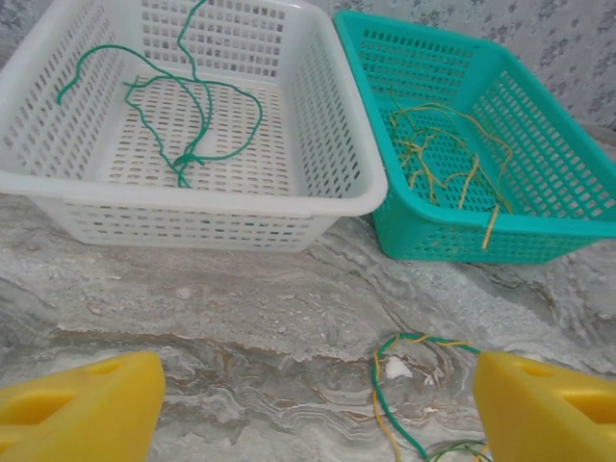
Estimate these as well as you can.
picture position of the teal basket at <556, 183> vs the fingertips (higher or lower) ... higher
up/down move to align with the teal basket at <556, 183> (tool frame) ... down: 6.0 cm
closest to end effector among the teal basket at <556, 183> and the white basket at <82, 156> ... white basket
